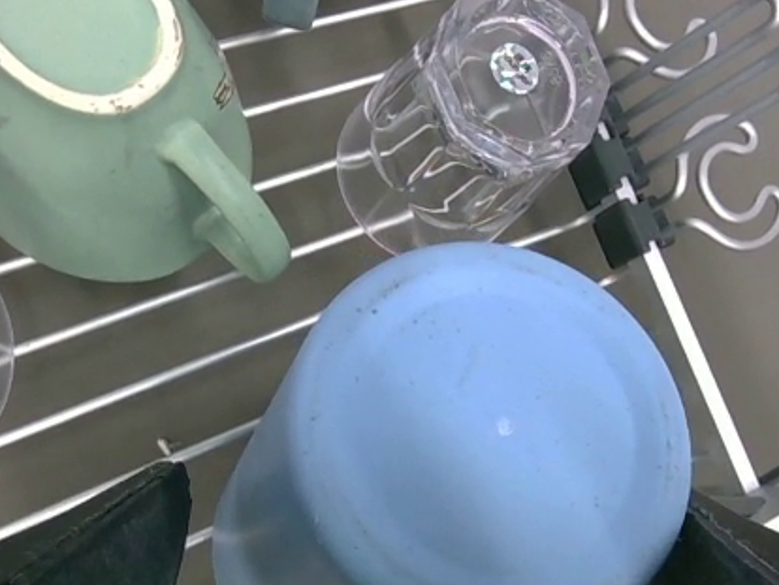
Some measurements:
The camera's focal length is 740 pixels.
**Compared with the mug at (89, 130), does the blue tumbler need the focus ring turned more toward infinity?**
no

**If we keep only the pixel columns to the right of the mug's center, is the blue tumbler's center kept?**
yes

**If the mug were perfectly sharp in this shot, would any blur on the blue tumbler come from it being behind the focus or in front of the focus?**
in front of the focus

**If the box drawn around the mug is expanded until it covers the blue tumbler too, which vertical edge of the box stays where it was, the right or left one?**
left

